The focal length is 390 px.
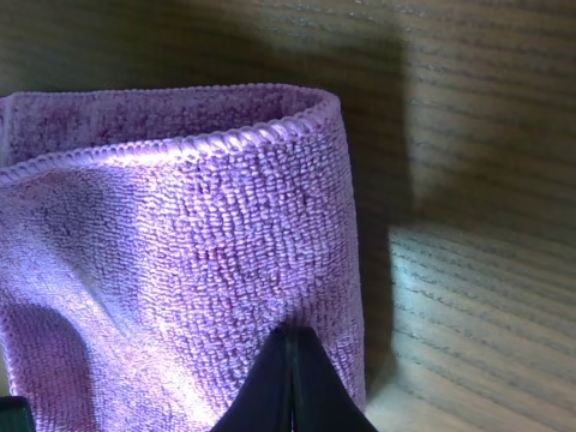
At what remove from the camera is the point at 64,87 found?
141mm

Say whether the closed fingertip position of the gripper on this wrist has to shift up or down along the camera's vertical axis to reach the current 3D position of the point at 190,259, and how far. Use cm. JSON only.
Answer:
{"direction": "up", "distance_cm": 2.3}

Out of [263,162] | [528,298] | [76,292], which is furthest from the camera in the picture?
[76,292]

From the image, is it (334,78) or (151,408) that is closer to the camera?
(334,78)

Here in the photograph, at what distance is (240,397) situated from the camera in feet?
0.20

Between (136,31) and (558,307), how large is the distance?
14.6cm

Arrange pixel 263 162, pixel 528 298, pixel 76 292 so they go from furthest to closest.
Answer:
pixel 76 292 → pixel 528 298 → pixel 263 162

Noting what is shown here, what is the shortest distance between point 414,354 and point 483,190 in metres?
0.06

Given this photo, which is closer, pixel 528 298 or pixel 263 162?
pixel 263 162

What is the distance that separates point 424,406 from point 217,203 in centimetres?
9.9

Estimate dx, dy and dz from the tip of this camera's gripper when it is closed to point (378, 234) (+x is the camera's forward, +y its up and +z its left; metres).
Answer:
(0.020, 0.029, -0.027)

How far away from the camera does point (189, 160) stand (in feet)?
0.29

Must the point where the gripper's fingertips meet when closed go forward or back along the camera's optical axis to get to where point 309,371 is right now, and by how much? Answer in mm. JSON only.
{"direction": "back", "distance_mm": 24}

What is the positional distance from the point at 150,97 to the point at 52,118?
41 millimetres

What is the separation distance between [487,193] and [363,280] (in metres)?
0.04

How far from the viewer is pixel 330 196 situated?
0.303 ft

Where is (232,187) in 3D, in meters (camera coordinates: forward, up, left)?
(0.088, 0.006, 0.013)

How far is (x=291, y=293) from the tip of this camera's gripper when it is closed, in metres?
0.01

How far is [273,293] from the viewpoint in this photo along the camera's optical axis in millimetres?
100

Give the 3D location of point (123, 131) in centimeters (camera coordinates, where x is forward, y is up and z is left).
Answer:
(12.4, 2.7, 5.3)

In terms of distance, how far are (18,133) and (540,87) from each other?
164 mm

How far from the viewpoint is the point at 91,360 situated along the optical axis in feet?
0.52

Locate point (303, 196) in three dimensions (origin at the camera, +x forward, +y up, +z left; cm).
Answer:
(9.0, 0.5, -0.3)

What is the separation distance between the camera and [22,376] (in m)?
0.15

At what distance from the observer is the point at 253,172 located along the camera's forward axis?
0.281 ft

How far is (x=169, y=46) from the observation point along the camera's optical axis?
0.389ft

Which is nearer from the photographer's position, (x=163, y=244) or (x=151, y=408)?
(x=163, y=244)
